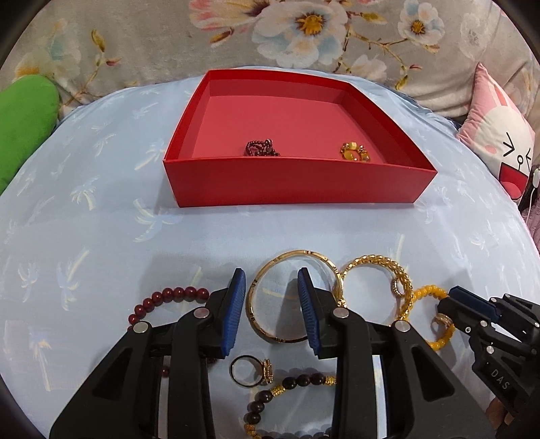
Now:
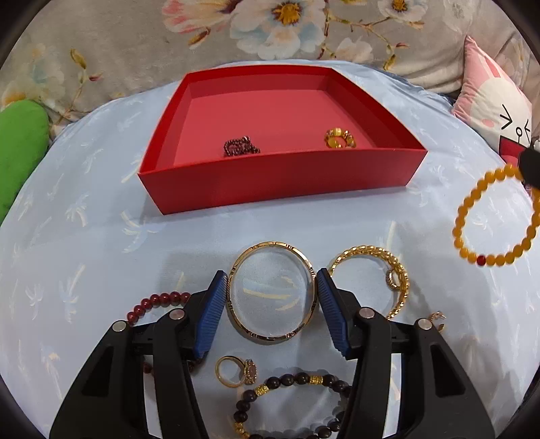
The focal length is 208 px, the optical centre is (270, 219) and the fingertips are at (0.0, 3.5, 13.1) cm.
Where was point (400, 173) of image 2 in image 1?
[409, 190]
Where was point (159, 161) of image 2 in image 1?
[181, 151]
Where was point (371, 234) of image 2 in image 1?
[382, 245]
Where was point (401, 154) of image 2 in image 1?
[411, 172]
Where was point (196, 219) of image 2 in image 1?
[215, 215]
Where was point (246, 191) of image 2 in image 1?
[267, 192]
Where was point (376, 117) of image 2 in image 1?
[390, 135]
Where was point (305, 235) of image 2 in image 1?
[319, 240]
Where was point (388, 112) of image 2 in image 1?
[402, 131]
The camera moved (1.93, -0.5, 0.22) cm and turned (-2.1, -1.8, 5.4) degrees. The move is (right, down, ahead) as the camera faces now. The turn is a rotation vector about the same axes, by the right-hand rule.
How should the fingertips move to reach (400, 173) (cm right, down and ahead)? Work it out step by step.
Same point in image 1: (409, 190)
Lens distortion: too large to triangulate
Depth by eye ≈ 16.2 cm
Right of the camera ≈ 12.0 cm
Down from the camera ≈ -4.3 cm
From the fingertips = (right, down, depth) − fingertips = (12.0, -4.3, 16.2) − (0.0, 3.5, 13.1) = (12.0, -7.8, 3.1) cm
If I closed now, would that point be between the fingertips? no
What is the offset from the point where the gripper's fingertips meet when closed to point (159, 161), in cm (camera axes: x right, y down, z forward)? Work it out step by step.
Same point in image 1: (181, 151)
Lens distortion: too large to triangulate
Depth by eye ≈ 15.3 cm
Right of the camera ≈ -9.4 cm
Down from the camera ≈ -4.9 cm
From the fingertips = (right, down, depth) − fingertips = (-9.4, -4.9, 15.3) − (0.0, 3.5, 13.1) = (-9.4, -8.4, 2.2) cm
If I closed now, would that point be between the fingertips? no
